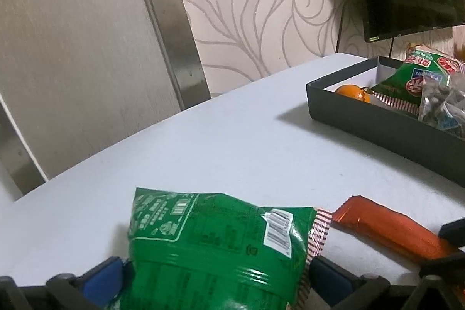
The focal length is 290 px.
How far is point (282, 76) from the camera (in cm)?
44.6
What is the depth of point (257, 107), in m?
0.367
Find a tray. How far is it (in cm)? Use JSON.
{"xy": [405, 138], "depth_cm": 21.0}
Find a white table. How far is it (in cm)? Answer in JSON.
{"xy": [232, 154], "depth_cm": 29.4}
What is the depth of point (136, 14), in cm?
38.0
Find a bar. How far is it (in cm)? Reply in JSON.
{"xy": [390, 231], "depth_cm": 15.8}
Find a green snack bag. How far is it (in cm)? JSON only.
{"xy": [212, 262], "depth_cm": 12.4}
